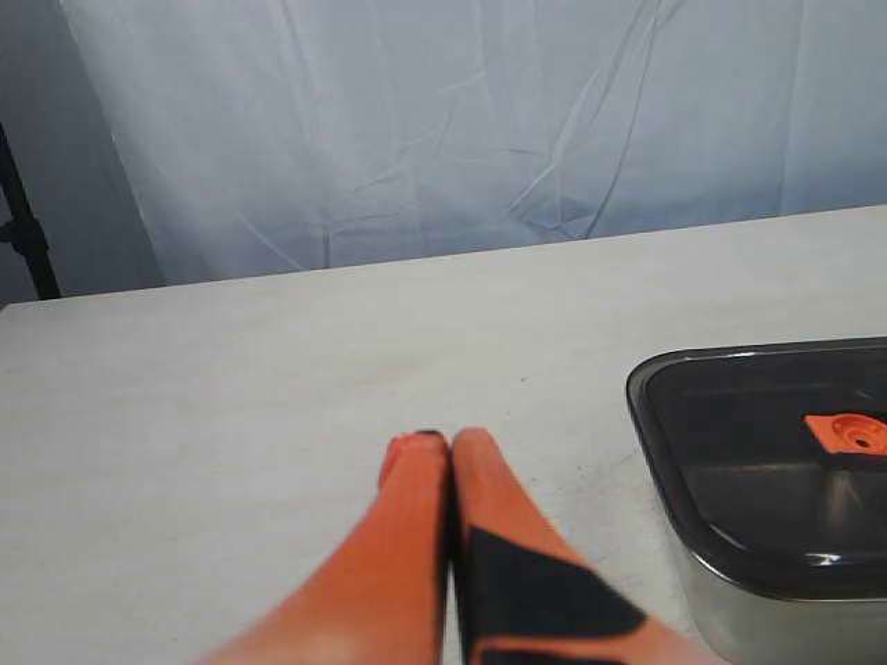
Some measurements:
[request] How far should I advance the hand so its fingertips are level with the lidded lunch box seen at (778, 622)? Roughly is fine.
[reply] About 10 cm.
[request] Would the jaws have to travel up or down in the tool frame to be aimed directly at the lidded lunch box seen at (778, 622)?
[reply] Down.
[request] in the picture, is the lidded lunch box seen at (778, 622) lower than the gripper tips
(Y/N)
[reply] Y.
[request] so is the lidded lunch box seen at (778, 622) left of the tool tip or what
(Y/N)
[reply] N.
